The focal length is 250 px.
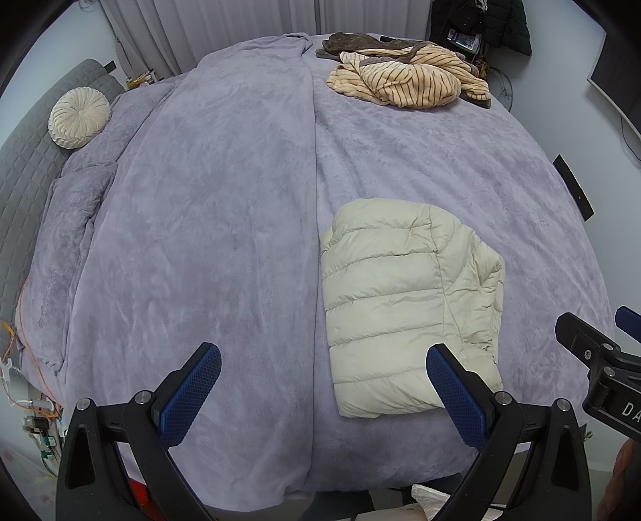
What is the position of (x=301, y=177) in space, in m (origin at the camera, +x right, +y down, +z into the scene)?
(-0.044, -0.192, 0.470)

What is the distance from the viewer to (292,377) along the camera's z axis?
329 millimetres

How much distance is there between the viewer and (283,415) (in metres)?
0.307

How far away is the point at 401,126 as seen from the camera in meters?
0.532

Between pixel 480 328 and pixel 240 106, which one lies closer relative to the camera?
pixel 480 328

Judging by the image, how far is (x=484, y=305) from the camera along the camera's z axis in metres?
0.273

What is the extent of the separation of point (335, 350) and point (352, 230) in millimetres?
155

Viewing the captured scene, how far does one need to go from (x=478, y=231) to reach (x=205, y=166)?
0.610 metres

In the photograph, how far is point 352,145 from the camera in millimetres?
502

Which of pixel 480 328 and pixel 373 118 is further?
pixel 373 118

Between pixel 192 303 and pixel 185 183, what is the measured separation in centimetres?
29.5

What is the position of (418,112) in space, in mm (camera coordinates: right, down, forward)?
(274, -465, 567)

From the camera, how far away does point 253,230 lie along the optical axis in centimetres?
42.8

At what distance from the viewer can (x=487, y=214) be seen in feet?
1.393

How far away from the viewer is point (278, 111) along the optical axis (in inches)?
21.85

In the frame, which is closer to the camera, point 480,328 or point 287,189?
point 480,328

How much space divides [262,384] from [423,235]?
0.995ft
